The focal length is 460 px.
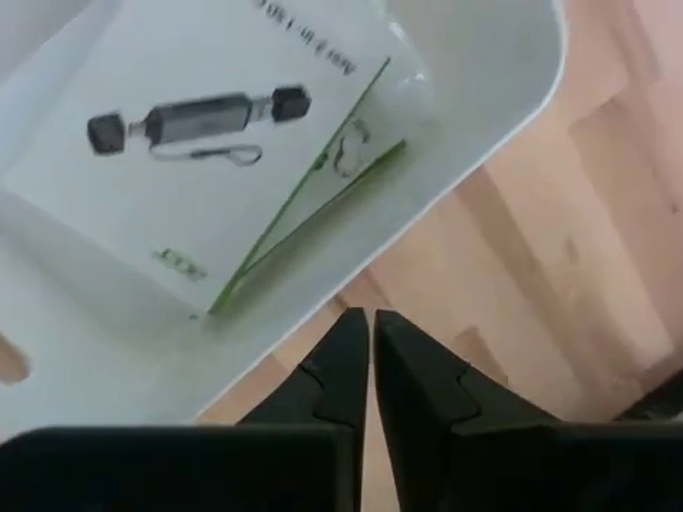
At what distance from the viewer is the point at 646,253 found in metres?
0.24

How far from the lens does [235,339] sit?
8.09 inches

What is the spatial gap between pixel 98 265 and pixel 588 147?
232 mm

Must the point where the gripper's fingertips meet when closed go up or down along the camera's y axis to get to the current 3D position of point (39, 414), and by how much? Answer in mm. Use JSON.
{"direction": "down", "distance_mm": 52}

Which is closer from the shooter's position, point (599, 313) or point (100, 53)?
point (100, 53)

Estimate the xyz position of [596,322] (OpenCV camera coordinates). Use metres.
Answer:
(0.133, 0.034, 0.241)

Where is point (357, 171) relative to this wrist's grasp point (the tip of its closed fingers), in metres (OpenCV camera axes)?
(-0.002, -0.056, 0.097)

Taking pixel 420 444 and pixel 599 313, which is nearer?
pixel 420 444

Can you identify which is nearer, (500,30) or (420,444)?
(420,444)

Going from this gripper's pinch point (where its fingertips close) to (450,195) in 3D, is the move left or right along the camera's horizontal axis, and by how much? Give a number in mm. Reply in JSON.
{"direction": "right", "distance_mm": 41}

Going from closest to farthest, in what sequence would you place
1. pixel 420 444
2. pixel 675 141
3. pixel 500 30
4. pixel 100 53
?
pixel 420 444
pixel 100 53
pixel 500 30
pixel 675 141

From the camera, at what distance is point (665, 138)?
0.23 meters

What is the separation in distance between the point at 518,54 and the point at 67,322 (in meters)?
0.23

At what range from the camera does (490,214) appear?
0.726 ft

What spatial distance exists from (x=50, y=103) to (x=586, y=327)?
269 millimetres

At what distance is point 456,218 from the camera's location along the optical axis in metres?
0.22

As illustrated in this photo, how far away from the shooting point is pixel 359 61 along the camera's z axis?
0.628 ft

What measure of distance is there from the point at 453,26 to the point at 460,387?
0.18 meters

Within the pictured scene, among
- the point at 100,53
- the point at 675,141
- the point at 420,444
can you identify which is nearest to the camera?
the point at 420,444

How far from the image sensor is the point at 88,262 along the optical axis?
196mm

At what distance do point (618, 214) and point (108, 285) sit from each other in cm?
24.5

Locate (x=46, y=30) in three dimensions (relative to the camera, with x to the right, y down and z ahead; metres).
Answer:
(-0.116, -0.089, 0.179)

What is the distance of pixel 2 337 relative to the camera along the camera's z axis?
196mm

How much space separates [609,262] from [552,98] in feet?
0.29

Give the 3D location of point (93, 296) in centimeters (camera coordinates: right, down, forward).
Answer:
(-10.8, 1.8, 19.9)

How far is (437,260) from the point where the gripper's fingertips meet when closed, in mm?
119

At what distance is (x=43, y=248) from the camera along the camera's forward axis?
0.631ft
